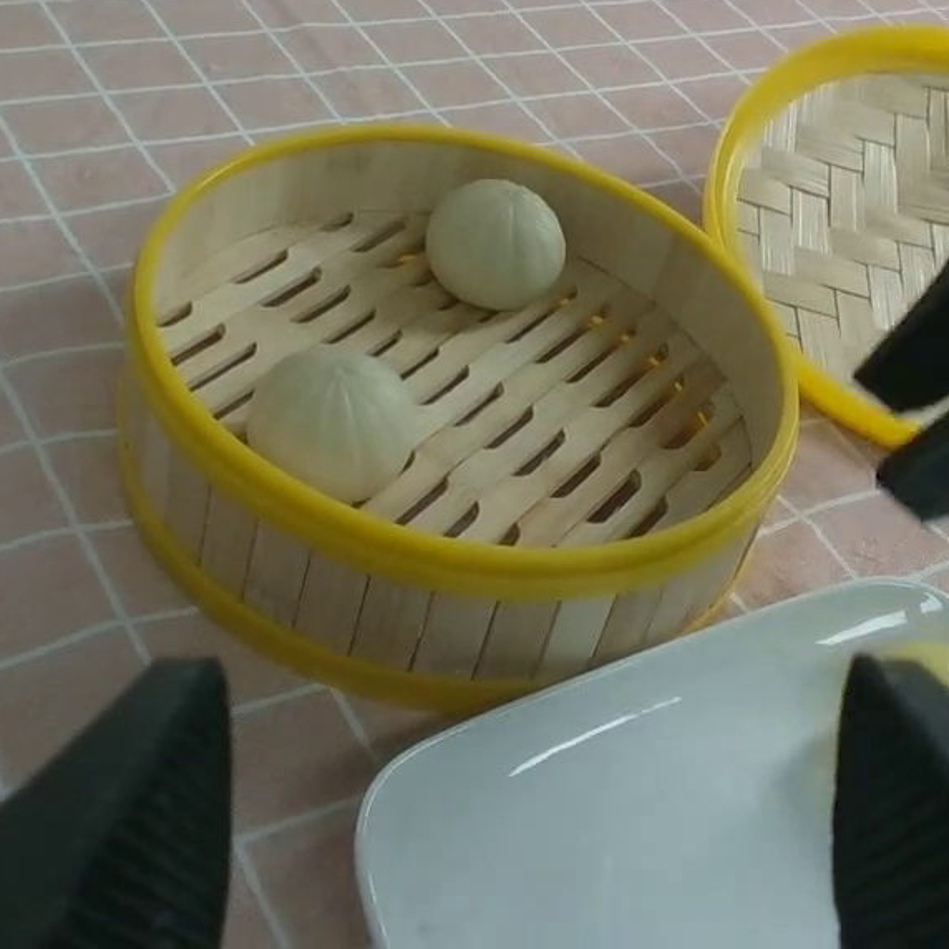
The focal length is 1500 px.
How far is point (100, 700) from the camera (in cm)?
41.2
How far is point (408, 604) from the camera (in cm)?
40.7
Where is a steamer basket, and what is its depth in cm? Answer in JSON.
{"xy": [606, 481], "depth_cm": 48.8}
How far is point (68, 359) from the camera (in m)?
0.505
